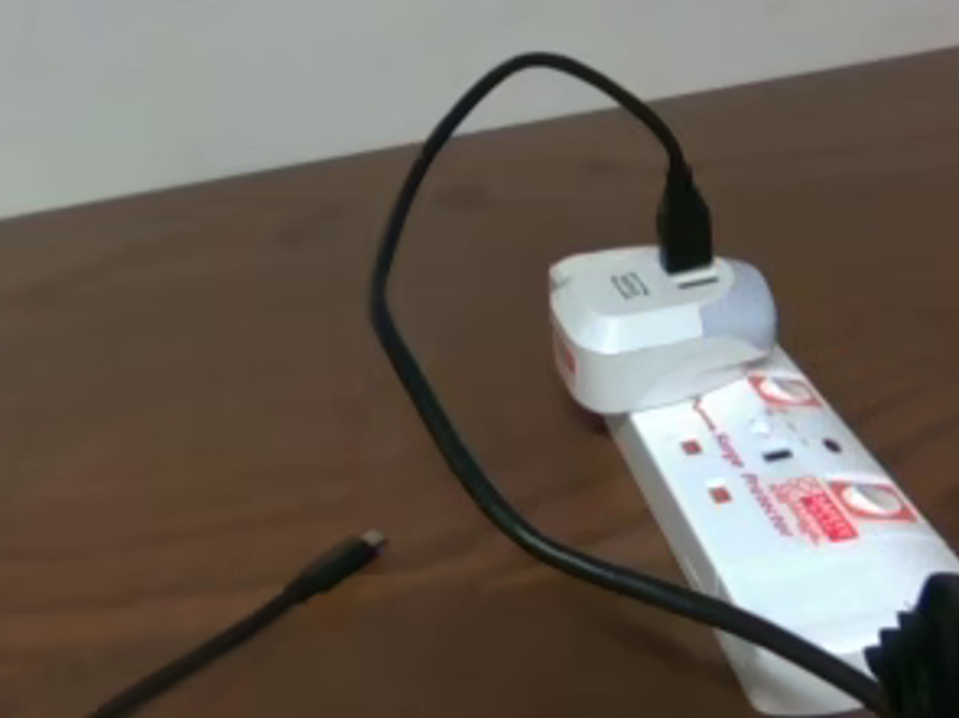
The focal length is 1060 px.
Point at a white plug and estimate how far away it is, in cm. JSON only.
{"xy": [658, 336], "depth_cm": 33.0}
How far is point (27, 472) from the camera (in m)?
0.41
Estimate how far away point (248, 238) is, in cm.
54.9
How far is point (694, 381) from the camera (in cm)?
33.3
